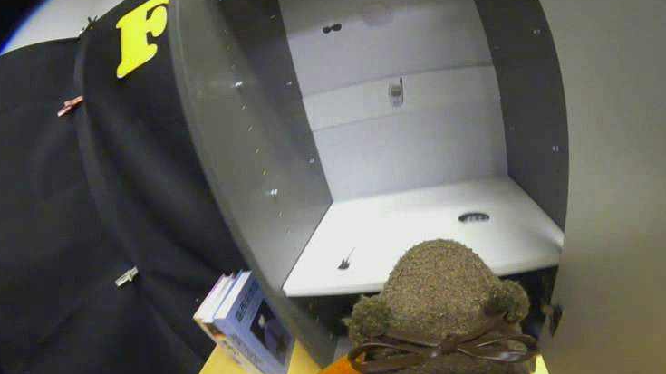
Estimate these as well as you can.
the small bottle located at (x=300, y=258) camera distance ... can't see any small bottle
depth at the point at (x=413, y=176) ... 21.7 in
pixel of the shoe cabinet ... (x=233, y=129)
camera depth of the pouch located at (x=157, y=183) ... not found
